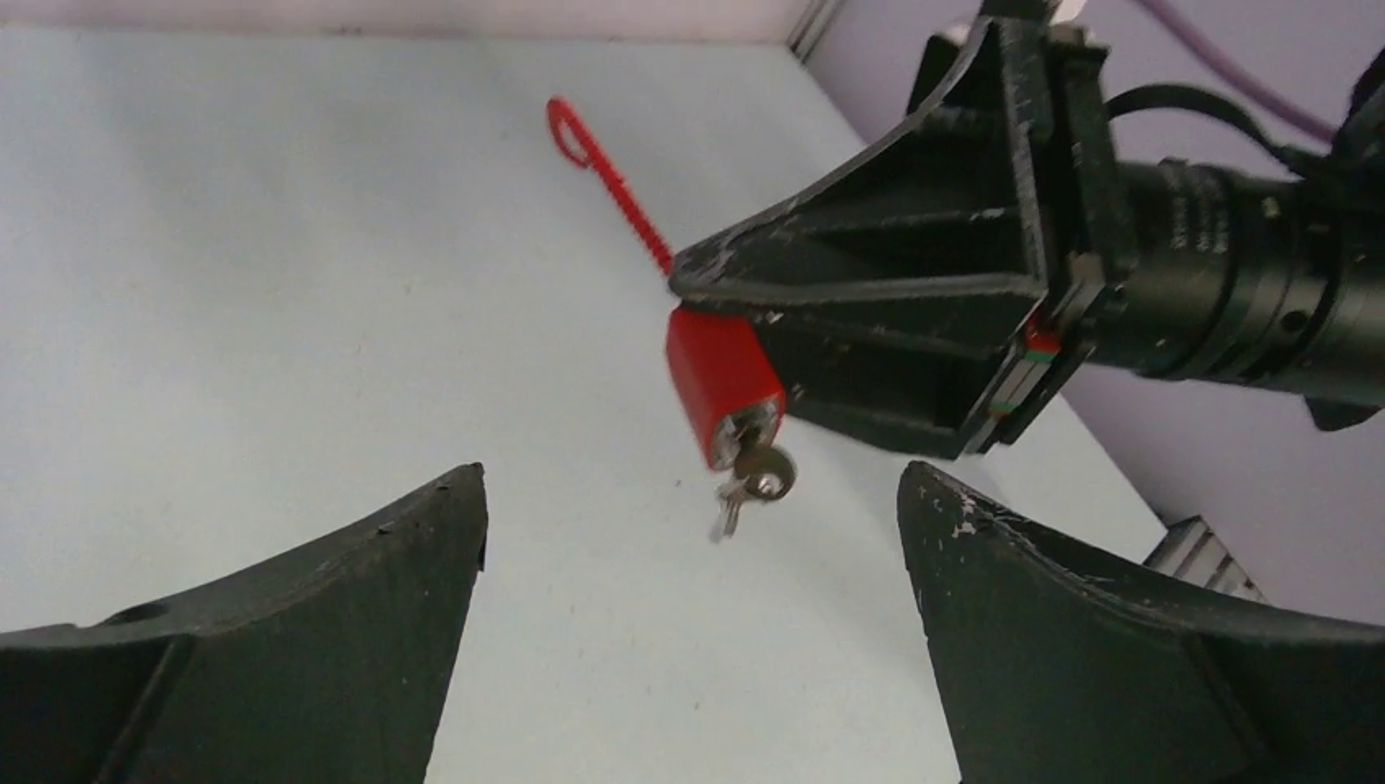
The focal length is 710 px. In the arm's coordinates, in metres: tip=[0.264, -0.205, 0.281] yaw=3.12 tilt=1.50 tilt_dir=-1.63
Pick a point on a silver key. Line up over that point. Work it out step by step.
Silver key: pixel (757, 477)
Spot straight below the gripper: (473, 719)
Offset right in the picture ≈ 0.016 m
Offset up in the picture ≈ 0.004 m
Picture right, in the arm's axes = (cos(yaw), sin(yaw)) = (cos(3.12), sin(3.12)) = (-1.000, 0.022)
Picture up, in the arm's axes = (-sin(yaw), cos(yaw)) = (-0.022, -1.000)
Move = offset right × picture right + offset up × picture up = 0.016 × (-1.000, 0.022) + 0.004 × (-0.022, -1.000) = (-0.016, -0.004) m
Target = tip + move = (0.264, -0.205) + (-0.016, -0.004) = (0.248, -0.209) m
Length of the move = √((-0.016)² + (-0.004)²) = 0.016 m
Lined up already (within 0.02 m)? 0.016 < 0.02, so yes
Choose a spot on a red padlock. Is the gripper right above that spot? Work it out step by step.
Red padlock: pixel (721, 381)
Spot straight below the gripper: (473, 719)
Offset right in the picture ≈ 0.003 m
Offset up in the picture ≈ 0.020 m
Picture right, in the arm's axes = (cos(yaw), sin(yaw)) = (cos(3.12), sin(3.12)) = (-1.000, 0.022)
Picture up, in the arm's axes = (-sin(yaw), cos(yaw)) = (-0.022, -1.000)
Move = offset right × picture right + offset up × picture up = 0.003 × (-1.000, 0.022) + 0.020 × (-0.022, -1.000) = (-0.003, -0.020) m
Target = tip + move = (0.264, -0.205) + (-0.003, -0.020) = (0.261, -0.225) m
Length of the move = √((-0.003)² + (-0.020)²) = 0.02022 m
Lined up (within 0.02 m)? 0.02022 ≥ 0.02, so no
